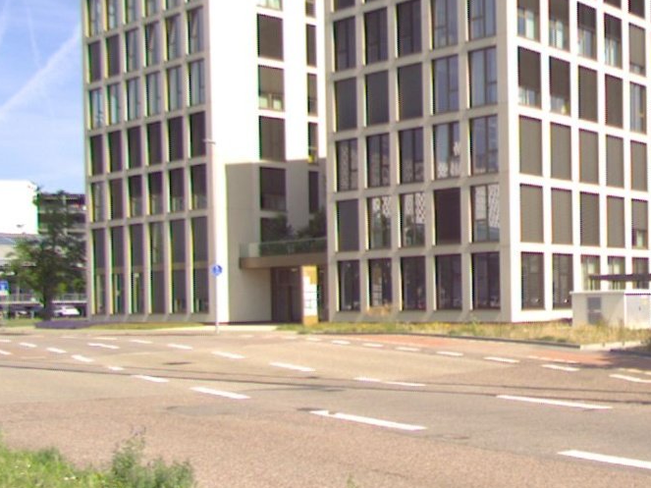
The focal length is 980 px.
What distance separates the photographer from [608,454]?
373 inches

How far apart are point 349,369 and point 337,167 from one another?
36.4 m

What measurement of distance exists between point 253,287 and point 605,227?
26479mm

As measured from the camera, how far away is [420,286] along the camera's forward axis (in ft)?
181

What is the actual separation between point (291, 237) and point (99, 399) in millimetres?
54802

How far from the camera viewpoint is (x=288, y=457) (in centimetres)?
1018

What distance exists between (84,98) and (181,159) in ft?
46.1

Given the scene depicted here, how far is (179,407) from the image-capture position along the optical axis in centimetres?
1617

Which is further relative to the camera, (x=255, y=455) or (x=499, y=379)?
(x=499, y=379)

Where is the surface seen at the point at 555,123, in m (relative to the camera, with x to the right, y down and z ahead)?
(12.51, -6.54, 53.00)

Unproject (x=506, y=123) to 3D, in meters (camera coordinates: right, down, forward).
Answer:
(9.27, -6.11, 50.35)

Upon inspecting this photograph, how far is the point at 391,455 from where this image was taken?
32.6 ft

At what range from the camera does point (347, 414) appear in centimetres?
1439

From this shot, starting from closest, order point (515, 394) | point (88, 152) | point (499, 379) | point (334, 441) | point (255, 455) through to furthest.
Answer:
1. point (255, 455)
2. point (334, 441)
3. point (515, 394)
4. point (499, 379)
5. point (88, 152)

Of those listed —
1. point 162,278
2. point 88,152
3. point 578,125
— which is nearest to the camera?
point 578,125

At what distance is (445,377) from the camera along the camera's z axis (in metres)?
21.5

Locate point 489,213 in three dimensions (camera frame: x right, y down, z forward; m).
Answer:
(8.60, -1.64, 51.48)

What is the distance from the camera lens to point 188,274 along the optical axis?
72.1 metres

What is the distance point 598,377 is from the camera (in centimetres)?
2009

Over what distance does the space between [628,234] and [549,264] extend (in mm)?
8272

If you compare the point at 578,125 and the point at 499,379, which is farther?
the point at 578,125

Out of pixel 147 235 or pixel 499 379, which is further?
pixel 147 235

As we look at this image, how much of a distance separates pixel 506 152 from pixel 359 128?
447 inches
